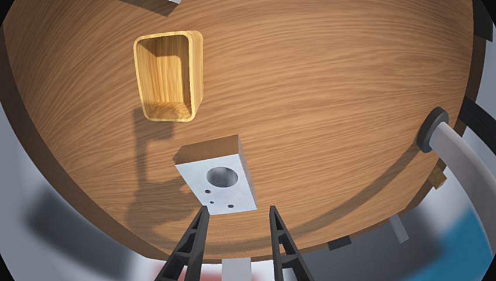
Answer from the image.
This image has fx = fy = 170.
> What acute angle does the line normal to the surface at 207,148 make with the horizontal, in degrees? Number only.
0
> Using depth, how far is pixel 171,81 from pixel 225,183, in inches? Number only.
5
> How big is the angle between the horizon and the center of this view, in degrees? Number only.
53
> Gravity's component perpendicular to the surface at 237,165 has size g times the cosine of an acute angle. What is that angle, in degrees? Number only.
0
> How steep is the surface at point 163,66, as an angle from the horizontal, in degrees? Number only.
0
